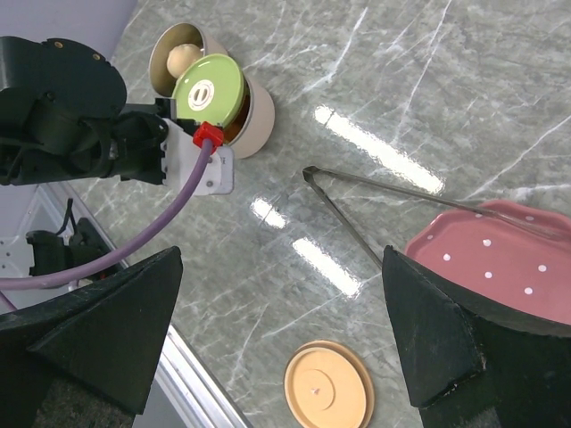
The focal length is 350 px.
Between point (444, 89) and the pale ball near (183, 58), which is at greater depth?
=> pale ball near (183, 58)
